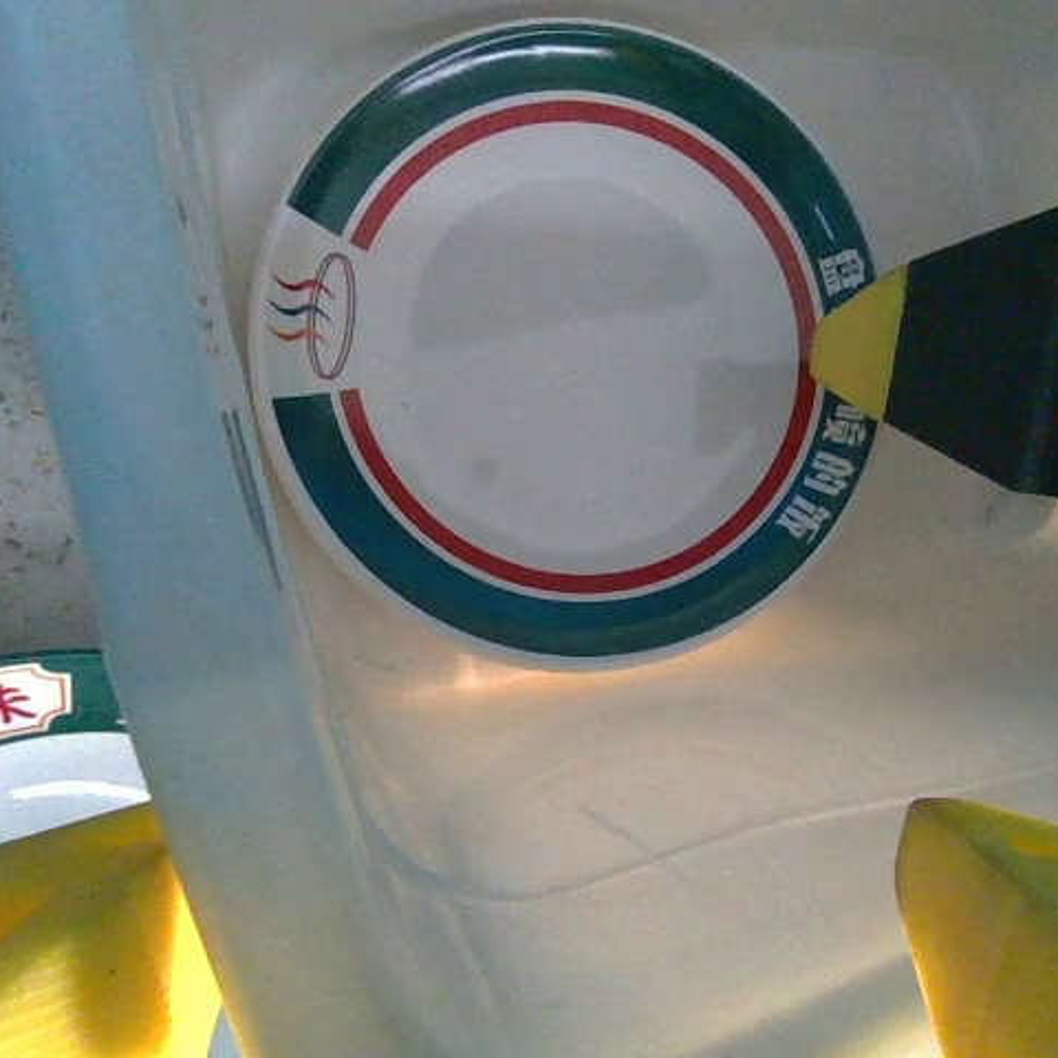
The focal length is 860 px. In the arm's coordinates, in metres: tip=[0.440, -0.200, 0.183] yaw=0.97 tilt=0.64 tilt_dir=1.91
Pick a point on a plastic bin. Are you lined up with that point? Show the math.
Plastic bin: at (450, 849)
Where the gripper would land if it went straight down: (345, 661)
Error right in the picture ≈ 0.032 m
Error up in the picture ≈ -0.058 m
Picture right, in the arm's axes = (cos(yaw), sin(yaw)) = (cos(0.97), sin(0.97)) = (0.565, 0.825)
Picture up, in the arm's axes = (-sin(yaw), cos(yaw)) = (-0.825, 0.565)
Move = error right * picture right + error up * picture up = 0.032 * (0.565, 0.825) + (-0.058) * (-0.825, 0.565) = (0.066, -0.006) m
New position = tip + move = (0.440, -0.200) + (0.066, -0.006) = (0.506, -0.206) m
Distance to move = sqrt(0.066^2 + (-0.006)^2) = 0.066 m
Lined up (within 0.02 m)? 0.066 >= 0.02, so no
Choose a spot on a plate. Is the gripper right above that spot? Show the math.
Plate: at (552, 265)
Where the gripper would land if it went straight down: (345, 661)
Error right in the picture ≈ 0.056 m
Error up in the picture ≈ 0.117 m
Picture right, in the arm's axes = (cos(yaw), sin(yaw)) = (cos(0.97), sin(0.97)) = (0.565, 0.825)
Picture up, in the arm's axes = (-sin(yaw), cos(yaw)) = (-0.825, 0.565)
Move = error right * picture right + error up * picture up = 0.056 * (0.565, 0.825) + 0.117 * (-0.825, 0.565) = (-0.065, 0.112) m
New position = tip + move = (0.440, -0.200) + (-0.065, 0.112) = (0.375, -0.088) m
Distance to move = sqrt((-0.065)^2 + 0.112^2) = 0.129 m
Lined up (within 0.02 m)? 0.129 >= 0.02, so no
